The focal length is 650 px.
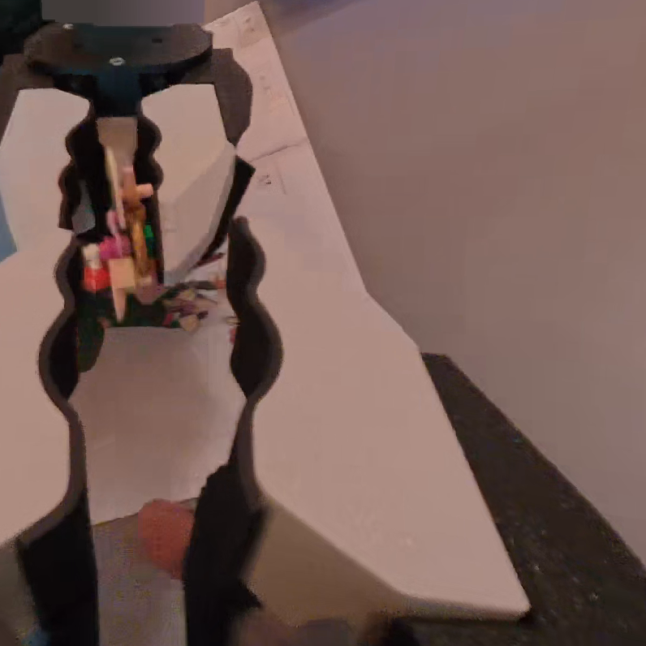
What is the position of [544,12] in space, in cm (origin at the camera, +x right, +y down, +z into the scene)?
(11.1, -17.0, 38.6)

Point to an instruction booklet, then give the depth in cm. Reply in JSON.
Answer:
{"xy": [310, 225], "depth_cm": 33.4}

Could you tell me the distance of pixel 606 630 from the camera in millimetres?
71

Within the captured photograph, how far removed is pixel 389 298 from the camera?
29.6 centimetres

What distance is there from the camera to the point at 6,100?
203mm

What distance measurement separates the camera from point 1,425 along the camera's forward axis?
0.242 ft

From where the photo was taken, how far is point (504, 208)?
310 mm

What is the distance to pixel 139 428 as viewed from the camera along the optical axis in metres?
0.28

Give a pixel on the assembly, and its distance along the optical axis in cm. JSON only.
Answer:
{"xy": [129, 250], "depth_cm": 16.4}

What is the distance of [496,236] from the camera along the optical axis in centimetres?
30.1

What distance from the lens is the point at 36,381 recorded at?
0.266 ft

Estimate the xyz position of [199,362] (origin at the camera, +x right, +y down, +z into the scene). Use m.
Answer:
(-0.061, 0.017, 0.299)
